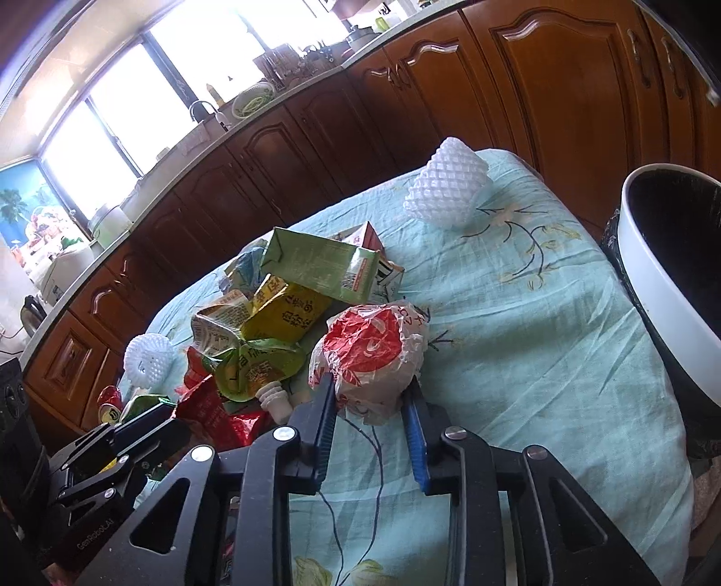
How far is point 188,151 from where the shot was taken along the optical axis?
4.412 feet

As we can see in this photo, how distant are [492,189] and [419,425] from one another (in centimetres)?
22.3

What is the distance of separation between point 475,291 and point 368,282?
0.068 metres

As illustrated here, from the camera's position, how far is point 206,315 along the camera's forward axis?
0.728ft

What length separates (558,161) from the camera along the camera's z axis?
50.4 centimetres

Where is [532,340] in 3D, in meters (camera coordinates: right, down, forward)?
(0.086, 0.016, 0.124)

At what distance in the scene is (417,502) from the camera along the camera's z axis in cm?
10.0

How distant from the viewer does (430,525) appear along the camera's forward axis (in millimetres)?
86

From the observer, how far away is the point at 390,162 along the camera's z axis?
1.416 m

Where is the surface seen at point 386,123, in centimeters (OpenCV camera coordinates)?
(10.0, -92.1, 114.9)

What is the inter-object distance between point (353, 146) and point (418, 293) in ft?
4.612

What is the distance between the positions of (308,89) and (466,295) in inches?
56.55

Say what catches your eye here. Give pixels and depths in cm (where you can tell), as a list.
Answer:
- crumpled red-and-white paper wad (370, 356): 11.1 cm
- white bin (667, 280)

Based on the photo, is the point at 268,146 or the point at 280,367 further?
the point at 268,146

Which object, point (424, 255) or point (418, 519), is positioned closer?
point (418, 519)

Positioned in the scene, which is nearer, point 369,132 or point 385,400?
point 385,400

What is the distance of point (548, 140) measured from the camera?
19.12 inches

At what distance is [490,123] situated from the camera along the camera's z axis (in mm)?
621
